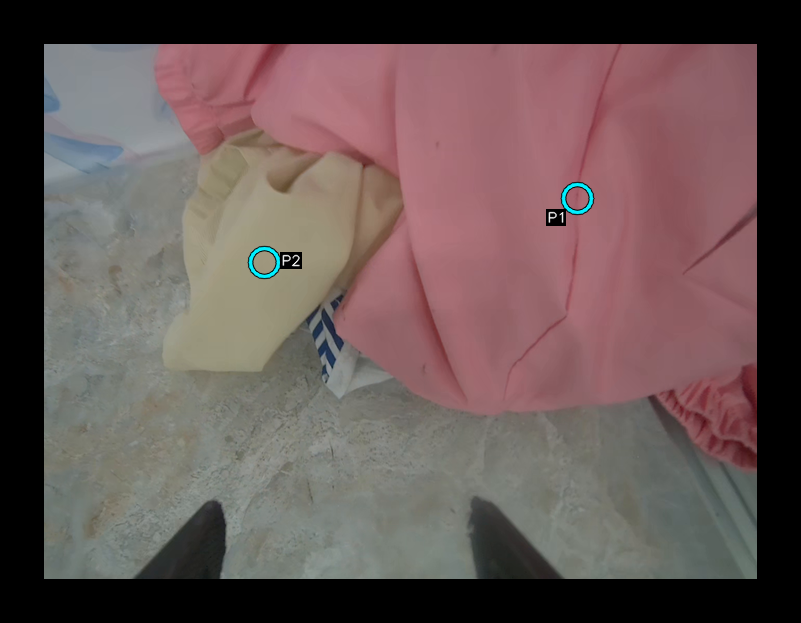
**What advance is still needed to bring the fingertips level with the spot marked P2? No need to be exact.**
11 centimetres.

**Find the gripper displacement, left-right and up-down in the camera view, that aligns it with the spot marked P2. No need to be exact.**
4 centimetres to the left / 3 centimetres up.

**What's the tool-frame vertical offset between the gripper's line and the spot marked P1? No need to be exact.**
7 centimetres up.

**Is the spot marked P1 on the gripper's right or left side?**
Right.

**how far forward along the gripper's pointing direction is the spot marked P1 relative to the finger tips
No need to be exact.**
8 centimetres.

